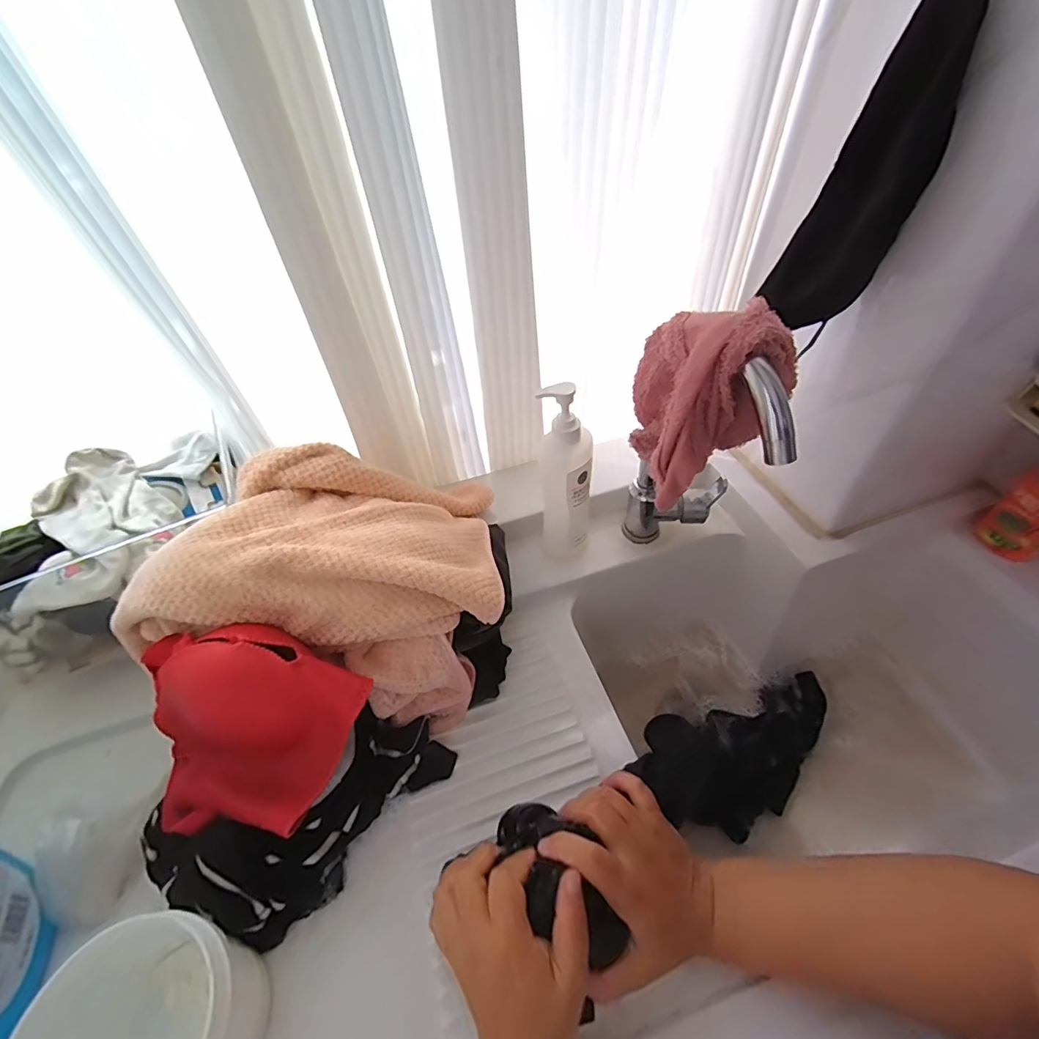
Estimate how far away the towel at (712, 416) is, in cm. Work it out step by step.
Endpoints: (631, 447), (782, 322)
True size ≈ 16.6 cm
Size in pixels = √((782 - 631)² + (447 - 322)²) = 196 px
Focal length ≈ 490 px
Depth = focal length · true size / size in pixels = 490 · 16.6 / 196 = 41.5 cm
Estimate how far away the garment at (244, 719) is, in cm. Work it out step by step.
Endpoints: (152, 681), (372, 683)
True size ≈ 17.7 cm
Size in pixels = √((372 - 152)² + (683 - 681)²) = 220 px
Depth = focal length · true size / size in pixels = 490 · 17.7 / 220 = 39.4 cm
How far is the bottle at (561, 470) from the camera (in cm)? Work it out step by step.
Endpoints: (563, 382), (570, 559)
True size ≈ 19.9 cm
Size in pixels = √((570 - 563)² + (559 - 382)²) = 177 px
Depth = focal length · true size / size in pixels = 490 · 19.9 / 177 = 55.1 cm
